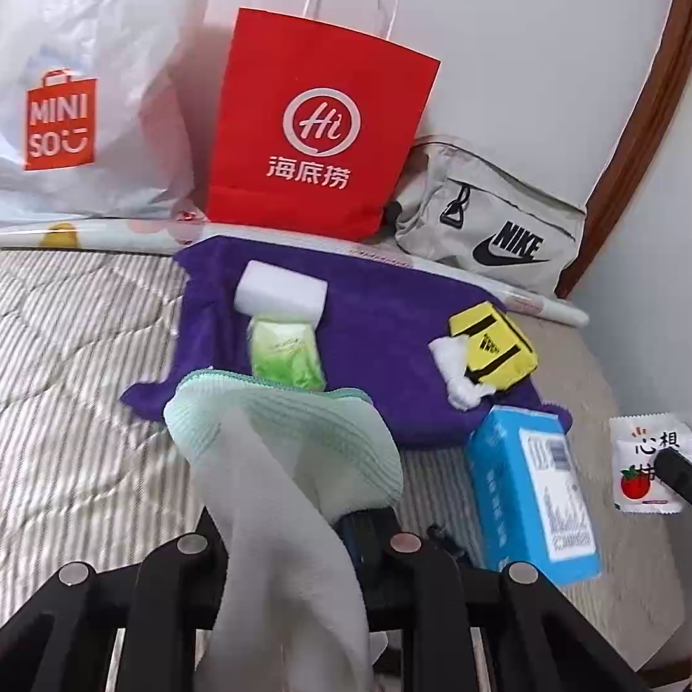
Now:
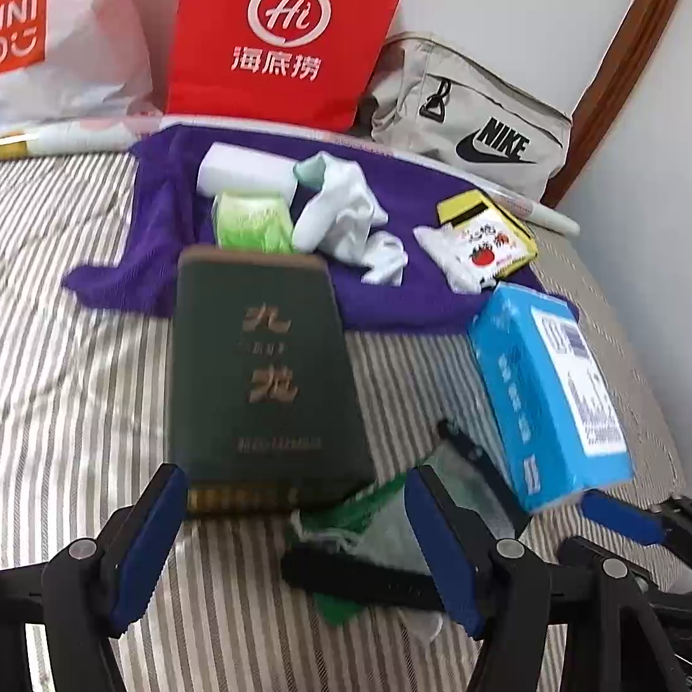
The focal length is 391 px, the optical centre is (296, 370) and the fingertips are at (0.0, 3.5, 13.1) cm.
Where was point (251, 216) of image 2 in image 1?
[282, 344]
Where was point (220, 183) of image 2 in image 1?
[255, 306]
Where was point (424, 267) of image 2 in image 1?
[431, 382]
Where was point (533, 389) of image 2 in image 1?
[511, 501]
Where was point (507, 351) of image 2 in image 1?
[495, 466]
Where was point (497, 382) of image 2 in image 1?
[485, 492]
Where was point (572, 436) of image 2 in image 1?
[540, 542]
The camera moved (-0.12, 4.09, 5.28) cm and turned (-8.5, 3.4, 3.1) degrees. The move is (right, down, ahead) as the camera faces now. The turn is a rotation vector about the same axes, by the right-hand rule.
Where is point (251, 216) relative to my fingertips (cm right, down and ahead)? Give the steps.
In image 1: (282, 344)
Lens distortion: too large to triangulate
Estimated depth ≈ 25.4 cm
Right of the camera ≈ -3.1 cm
Down from the camera ≈ -10.6 cm
Offset = (right, down, depth) - fingertips = (-3.1, -10.6, 25.4) - (0.0, 3.5, 13.1) = (-3.1, -14.1, 12.3) cm
Between the fingers? no
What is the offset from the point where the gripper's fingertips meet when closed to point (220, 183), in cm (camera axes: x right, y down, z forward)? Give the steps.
In image 1: (255, 306)
Lens distortion: too large to triangulate
Estimated depth ≈ 28.4 cm
Right of the camera ≈ -6.1 cm
Down from the camera ≈ -14.9 cm
Offset = (right, down, depth) - fingertips = (-6.1, -14.9, 28.4) - (0.0, 3.5, 13.1) = (-6.1, -18.4, 15.3) cm
Between the fingers? no
